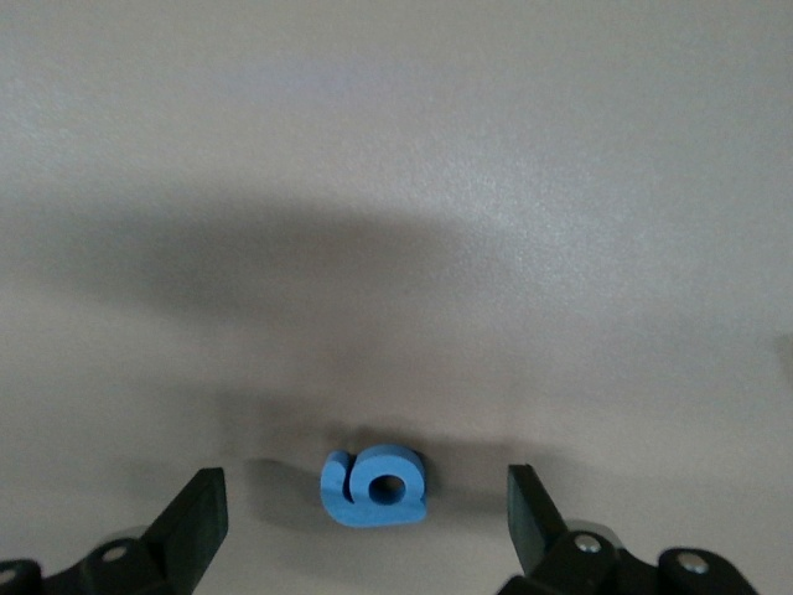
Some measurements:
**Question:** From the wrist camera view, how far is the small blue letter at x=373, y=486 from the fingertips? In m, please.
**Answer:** ~0.008 m

